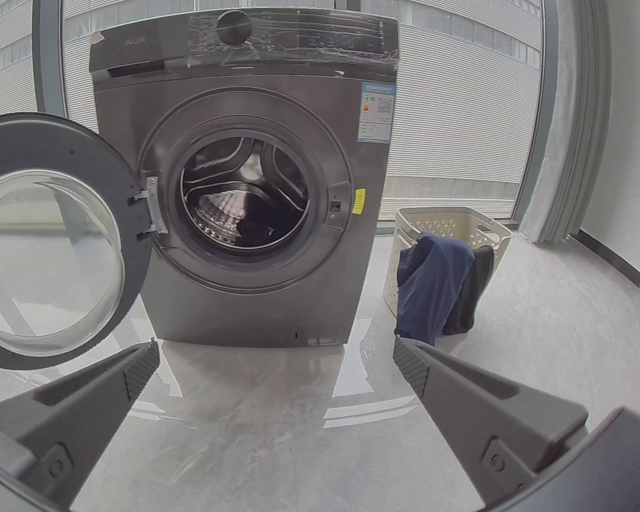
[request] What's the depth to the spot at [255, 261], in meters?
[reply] 0.568 m.
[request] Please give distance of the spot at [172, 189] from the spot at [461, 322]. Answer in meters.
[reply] 0.923 m.
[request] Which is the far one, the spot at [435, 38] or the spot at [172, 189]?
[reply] The spot at [435, 38].
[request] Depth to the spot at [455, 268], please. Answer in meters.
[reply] 0.645 m.
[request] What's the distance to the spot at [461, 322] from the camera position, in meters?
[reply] 0.804 m.
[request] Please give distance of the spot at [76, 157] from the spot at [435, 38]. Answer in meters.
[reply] 1.557 m.
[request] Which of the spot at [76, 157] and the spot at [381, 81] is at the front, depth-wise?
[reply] The spot at [76, 157].
